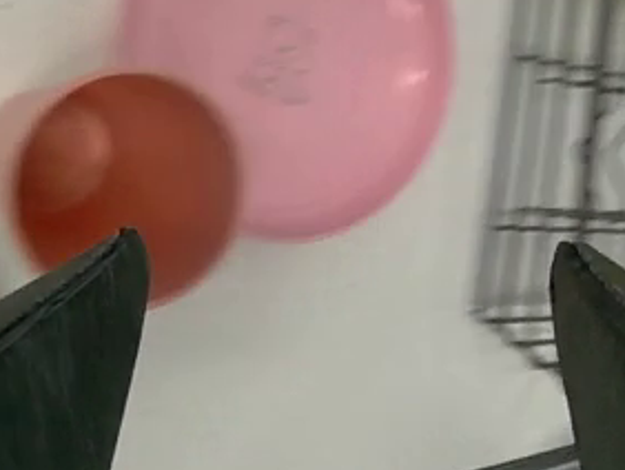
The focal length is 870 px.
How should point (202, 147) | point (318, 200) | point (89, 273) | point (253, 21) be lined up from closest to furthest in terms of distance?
point (89, 273) < point (202, 147) < point (253, 21) < point (318, 200)

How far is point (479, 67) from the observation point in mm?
540

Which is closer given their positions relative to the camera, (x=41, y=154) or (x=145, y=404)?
(x=41, y=154)

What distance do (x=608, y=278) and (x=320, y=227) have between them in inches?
14.27

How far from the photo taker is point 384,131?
0.506 meters

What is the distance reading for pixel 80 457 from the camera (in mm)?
125

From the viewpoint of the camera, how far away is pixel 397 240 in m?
0.533

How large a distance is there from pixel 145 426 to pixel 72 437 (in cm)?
36.3

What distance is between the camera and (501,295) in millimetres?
587

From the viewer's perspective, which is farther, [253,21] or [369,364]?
[369,364]

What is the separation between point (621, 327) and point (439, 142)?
1.434ft

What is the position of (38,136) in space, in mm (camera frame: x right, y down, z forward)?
(-126, -47, 411)

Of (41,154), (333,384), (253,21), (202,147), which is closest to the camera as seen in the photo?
(202,147)

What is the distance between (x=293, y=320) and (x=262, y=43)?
0.158 m

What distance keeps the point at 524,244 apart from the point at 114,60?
306 mm

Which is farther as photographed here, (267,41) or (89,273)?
(267,41)

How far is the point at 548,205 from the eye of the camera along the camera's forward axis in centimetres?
59.3

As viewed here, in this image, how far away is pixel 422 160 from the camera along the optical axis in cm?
50.3

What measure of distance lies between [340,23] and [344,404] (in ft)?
0.748

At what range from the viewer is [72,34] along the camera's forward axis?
0.414 meters

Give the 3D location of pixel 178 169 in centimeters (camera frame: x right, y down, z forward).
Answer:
(-5.4, -2.7, 36.1)

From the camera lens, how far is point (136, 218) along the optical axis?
38.5cm

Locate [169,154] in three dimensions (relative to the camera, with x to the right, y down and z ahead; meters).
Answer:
(-0.059, -0.034, 0.364)
